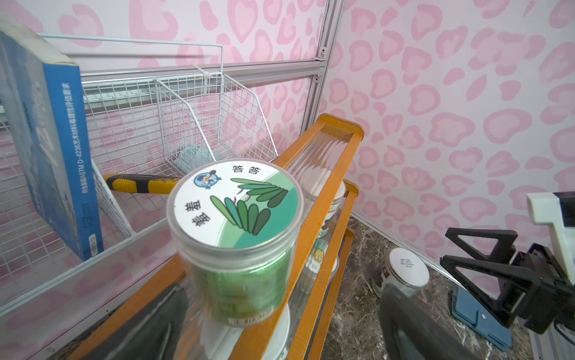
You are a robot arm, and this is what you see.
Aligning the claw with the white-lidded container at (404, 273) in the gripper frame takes 262 millimetres right and 270 millimetres down.
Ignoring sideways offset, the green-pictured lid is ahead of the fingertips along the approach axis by 41 millimetres.
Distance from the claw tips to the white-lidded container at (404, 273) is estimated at 442 millimetres.
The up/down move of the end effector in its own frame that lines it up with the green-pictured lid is 23 millimetres up.
